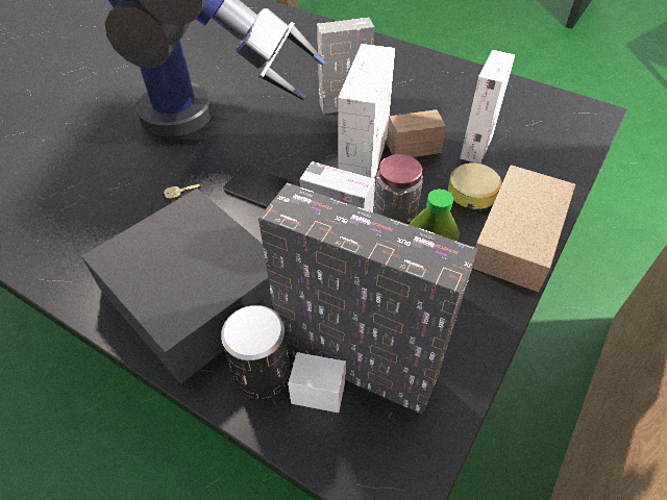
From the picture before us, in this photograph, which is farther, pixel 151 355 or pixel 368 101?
pixel 368 101

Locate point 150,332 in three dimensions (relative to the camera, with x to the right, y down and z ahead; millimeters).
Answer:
(-224, 101, 656)

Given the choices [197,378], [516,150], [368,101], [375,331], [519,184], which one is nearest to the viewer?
[375,331]

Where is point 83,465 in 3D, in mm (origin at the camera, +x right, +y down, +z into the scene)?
(-578, 498, 1241)

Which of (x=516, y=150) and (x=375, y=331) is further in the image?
(x=516, y=150)

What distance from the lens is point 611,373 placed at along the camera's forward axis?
1179mm

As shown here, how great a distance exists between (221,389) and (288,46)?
0.850 metres

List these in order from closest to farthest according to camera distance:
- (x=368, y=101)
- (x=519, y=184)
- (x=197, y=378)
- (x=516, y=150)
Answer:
1. (x=197, y=378)
2. (x=368, y=101)
3. (x=519, y=184)
4. (x=516, y=150)

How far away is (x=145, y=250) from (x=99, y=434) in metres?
0.765

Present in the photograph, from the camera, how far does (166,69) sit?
0.951 meters

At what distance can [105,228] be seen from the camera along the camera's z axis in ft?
2.883

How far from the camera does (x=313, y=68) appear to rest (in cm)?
118.1

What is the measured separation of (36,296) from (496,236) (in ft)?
2.241

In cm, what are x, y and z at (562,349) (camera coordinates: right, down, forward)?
(60.9, 26.5, 142.6)

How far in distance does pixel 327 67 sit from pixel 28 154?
58.1cm

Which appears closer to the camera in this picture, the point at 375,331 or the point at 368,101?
the point at 375,331

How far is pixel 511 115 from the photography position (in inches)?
42.06

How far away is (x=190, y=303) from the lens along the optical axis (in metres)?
0.683

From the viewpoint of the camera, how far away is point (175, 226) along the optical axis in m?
0.768

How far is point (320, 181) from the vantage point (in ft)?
2.221

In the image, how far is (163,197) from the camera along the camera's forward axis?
92.5 centimetres

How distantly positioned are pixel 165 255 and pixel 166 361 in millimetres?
145

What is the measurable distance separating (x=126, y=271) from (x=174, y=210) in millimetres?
120
